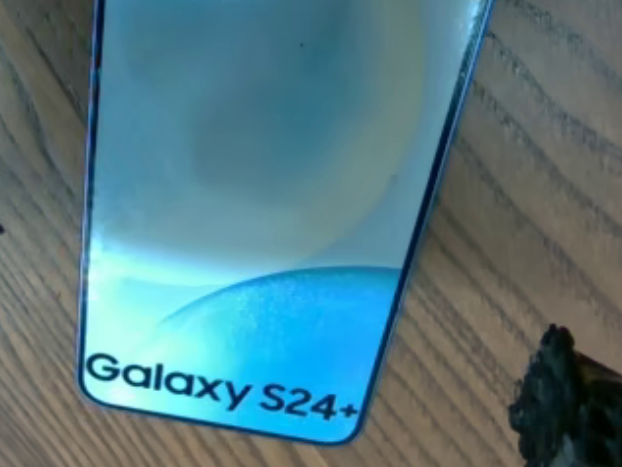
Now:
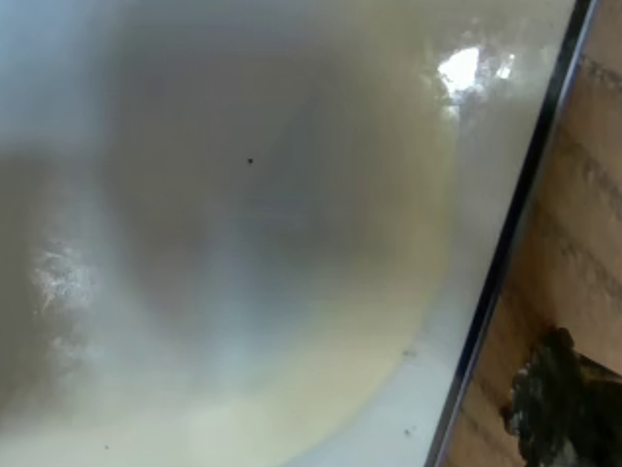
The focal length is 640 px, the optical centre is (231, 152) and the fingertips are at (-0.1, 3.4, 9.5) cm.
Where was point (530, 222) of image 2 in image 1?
[477, 99]
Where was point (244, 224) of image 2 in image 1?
[294, 89]
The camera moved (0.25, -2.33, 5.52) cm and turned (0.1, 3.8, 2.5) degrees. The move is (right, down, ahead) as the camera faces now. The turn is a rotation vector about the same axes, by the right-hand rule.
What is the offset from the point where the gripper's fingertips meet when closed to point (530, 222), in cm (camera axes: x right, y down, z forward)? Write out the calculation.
Match in image 1: (477, 99)
Lens distortion: small
Corrected for the turn = (477, 99) rotated by (-0.1, -3.8, -2.5) degrees = (427, 92)
Parallax in y = 92 − 222 = -130 px
Pixels from centre = 92 − 152 = -60 px
Depth = (focal length × move down − pixels from centre × move ahead) ÷ parallax = (640 × (-2.33) − (-60) × 5.52) ÷ (-130) = (-1491.2 − (-331.2)) ÷ (-130) = -1160 ÷ (-130) = 8.9 cm
Right of the camera = (x − centre x) × depth ÷ focal length = (530 − 231) × 8.9 ÷ 640 = 4.2 cm
Down from the camera = (y − centre y) × depth ÷ focal length = (222 − 152) × 8.9 ÷ 640 = 1.0 cm
From the fingertips = (right, down, depth) − fingertips = (4.2, 1.0, 8.9) − (-0.1, 3.4, 9.5) = (4.3, -2.4, -0.6) cm
Between the fingers? no
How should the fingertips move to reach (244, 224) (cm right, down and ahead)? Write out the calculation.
Match in image 1: (294, 89)
Lens distortion: small
Corrected for the turn = (294, 89) rotated by (-0.1, -3.8, -2.5) degrees = (249, 89)
Parallax in y = 89 − 224 = -135 px
Pixels from centre = 89 − 152 = -63 px
Depth = (focal length × move down − pixels from centre × move ahead) ÷ parallax = (640 × (-2.33) − (-63) × 5.52) ÷ (-135) = (-1491.2 − (-347.76)) ÷ (-135) = -1143.44 ÷ (-135) = 8.5 cm
Right of the camera = (x − centre x) × depth ÷ focal length = (244 − 231) × 8.5 ÷ 640 = 0.2 cm
Down from the camera = (y − centre y) × depth ÷ focal length = (224 − 152) × 8.5 ÷ 640 = 1.0 cm
From the fingertips = (right, down, depth) − fingertips = (0.2, 1.0, 8.5) − (-0.1, 3.4, 9.5) = (0.3, -2.4, -1.0) cm
Between the fingers? no
